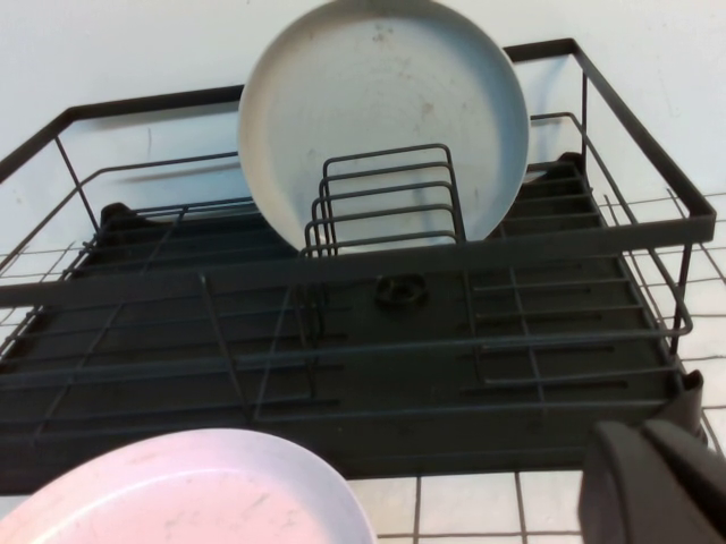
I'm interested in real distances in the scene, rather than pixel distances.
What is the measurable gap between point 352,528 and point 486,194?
23.2cm

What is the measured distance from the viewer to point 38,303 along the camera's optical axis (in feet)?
1.000

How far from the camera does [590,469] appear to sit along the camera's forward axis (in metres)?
0.111

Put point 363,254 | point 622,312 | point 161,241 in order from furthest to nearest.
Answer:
point 161,241 → point 622,312 → point 363,254

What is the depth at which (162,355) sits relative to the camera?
0.414 m

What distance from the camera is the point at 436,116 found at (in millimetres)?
410

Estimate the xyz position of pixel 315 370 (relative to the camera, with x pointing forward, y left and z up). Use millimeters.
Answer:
(376, 21, -50)

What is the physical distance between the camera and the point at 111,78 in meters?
0.525

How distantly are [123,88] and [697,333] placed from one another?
17.09 inches

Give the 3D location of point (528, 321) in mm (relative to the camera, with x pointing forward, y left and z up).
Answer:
(387, -98, -23)

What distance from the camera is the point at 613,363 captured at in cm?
34.5

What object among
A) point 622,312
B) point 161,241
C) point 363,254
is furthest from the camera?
point 161,241

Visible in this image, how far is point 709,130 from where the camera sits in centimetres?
51.4

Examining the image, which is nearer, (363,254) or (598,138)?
(363,254)

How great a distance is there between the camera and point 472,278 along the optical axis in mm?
427

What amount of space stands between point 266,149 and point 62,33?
0.212 m

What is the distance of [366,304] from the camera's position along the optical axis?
0.419 m

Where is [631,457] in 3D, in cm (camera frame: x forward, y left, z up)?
(9.9, -4.0, -2.5)

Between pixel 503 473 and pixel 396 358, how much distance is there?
8.7cm

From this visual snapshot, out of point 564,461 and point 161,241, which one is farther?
point 161,241

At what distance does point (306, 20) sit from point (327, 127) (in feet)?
0.207

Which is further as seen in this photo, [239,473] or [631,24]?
[631,24]

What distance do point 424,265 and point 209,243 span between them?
0.952 ft
